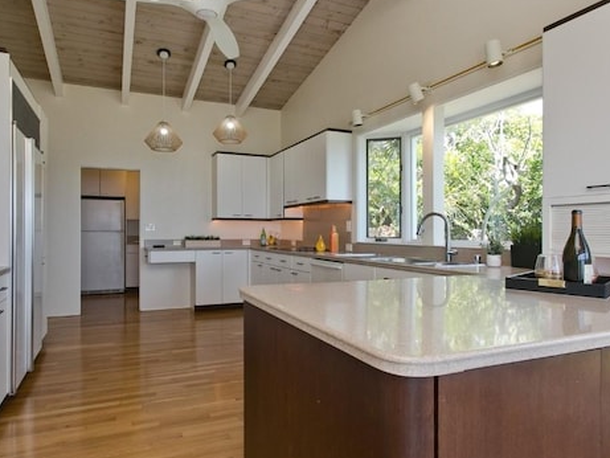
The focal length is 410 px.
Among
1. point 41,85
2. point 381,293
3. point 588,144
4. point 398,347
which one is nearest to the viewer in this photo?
point 398,347

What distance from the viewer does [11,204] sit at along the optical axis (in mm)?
2511

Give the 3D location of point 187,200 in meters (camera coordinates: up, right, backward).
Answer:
(0.41, -1.72, -5.93)

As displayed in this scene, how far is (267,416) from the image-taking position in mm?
1403

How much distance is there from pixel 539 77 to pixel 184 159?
4.48 metres

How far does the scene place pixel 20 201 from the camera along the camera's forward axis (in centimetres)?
268

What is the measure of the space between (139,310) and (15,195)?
10.8ft

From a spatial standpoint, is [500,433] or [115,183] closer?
[500,433]

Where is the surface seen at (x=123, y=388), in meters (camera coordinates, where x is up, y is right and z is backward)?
(-1.12, -1.28, -2.83)

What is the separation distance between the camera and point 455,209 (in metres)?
3.70

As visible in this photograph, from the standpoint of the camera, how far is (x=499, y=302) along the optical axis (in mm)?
1335

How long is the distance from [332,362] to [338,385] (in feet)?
0.19

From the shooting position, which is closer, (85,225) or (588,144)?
(588,144)

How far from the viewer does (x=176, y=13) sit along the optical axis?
4.29 meters

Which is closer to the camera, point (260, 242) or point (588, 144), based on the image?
point (588, 144)

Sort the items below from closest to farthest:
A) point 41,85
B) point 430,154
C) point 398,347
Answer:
point 398,347 < point 430,154 < point 41,85

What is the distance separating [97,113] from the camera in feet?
17.6

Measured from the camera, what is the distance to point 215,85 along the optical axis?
18.6ft

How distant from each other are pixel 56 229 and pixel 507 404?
5.60m

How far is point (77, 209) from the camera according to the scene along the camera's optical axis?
17.2 ft

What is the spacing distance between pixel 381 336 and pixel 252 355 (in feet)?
2.59

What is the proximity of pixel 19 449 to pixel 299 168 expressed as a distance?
397cm

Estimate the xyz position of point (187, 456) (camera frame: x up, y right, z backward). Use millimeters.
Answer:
(-1116, -582, -1997)
